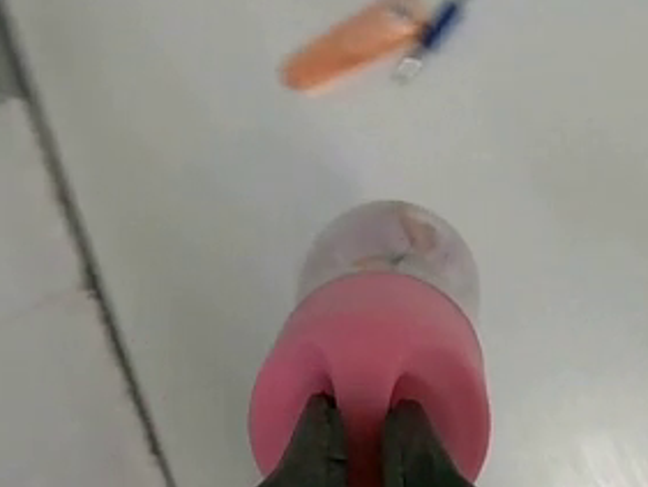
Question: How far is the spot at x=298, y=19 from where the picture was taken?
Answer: about 532 mm

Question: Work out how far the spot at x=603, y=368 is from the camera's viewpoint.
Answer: about 450 mm

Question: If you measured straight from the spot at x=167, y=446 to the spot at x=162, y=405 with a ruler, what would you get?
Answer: about 22 mm

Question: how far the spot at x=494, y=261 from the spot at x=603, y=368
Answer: about 78 mm

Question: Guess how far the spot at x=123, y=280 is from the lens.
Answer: about 515 mm

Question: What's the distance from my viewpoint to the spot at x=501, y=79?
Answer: about 499 mm

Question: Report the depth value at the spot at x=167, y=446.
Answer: about 487 mm

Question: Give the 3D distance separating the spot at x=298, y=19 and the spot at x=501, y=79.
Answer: about 123 mm

